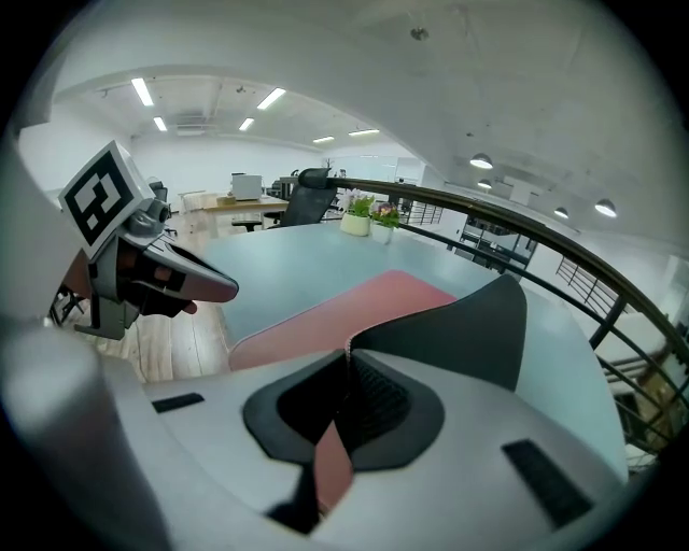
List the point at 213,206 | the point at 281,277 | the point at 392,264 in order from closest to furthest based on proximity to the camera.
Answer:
1. the point at 281,277
2. the point at 392,264
3. the point at 213,206

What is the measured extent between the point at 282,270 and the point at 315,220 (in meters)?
0.844

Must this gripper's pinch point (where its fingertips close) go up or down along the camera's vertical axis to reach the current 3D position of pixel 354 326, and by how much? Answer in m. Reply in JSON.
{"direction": "down", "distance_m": 0.026}

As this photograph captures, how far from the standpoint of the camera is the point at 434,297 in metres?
0.322

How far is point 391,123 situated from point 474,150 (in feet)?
9.902

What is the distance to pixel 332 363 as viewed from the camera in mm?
90

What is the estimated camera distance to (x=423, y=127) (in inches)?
106.64

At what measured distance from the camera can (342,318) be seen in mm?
239

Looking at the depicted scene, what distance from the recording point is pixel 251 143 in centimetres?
415.3

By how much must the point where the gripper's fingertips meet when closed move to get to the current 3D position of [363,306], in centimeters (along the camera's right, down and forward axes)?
(2.7, 0.5, 16.4)

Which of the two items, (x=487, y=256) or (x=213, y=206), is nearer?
(x=487, y=256)

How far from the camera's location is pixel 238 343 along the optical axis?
16.7cm

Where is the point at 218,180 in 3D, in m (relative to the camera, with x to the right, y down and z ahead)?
(-4.337, -2.981, 3.961)

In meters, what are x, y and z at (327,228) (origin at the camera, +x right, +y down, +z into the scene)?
(-0.103, -0.189, 0.691)

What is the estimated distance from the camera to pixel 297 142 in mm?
5134

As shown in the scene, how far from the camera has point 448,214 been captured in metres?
5.883

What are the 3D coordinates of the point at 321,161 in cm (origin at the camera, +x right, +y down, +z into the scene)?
(-128.0, -467.3, 605.2)

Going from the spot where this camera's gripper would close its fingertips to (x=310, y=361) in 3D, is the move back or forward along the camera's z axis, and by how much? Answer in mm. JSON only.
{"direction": "back", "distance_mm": 19}

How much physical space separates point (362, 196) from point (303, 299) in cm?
55.0

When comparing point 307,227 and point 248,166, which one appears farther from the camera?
point 248,166

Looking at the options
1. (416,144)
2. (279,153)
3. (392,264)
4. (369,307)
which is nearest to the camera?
(369,307)

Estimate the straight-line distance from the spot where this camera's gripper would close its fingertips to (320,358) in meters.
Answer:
0.020

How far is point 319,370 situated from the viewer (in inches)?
3.13

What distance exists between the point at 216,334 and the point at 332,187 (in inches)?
52.96

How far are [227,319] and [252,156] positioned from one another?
6.691m

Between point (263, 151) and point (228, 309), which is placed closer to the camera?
point (228, 309)

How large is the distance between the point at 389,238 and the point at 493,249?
23.475ft
